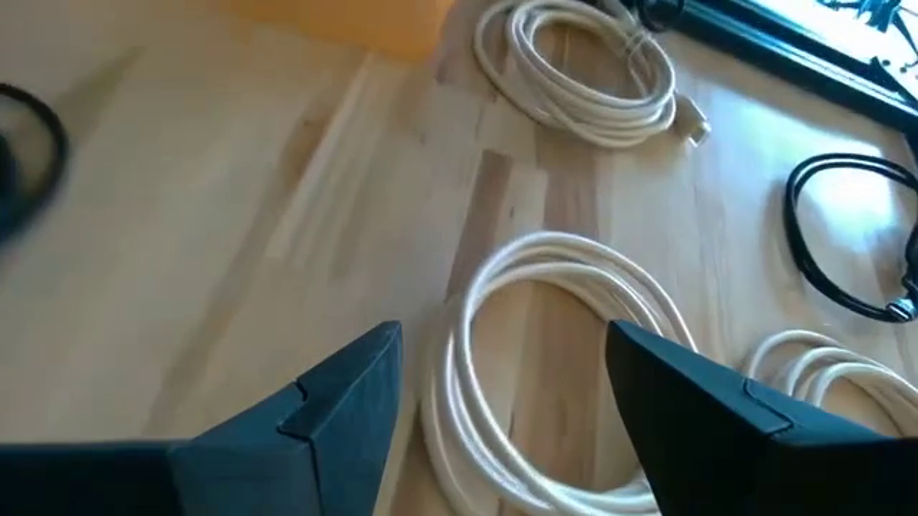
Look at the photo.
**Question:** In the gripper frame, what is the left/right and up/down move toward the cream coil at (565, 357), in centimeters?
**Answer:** right by 4.0 cm, down by 7.5 cm

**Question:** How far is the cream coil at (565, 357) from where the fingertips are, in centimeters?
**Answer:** ~13.8 cm

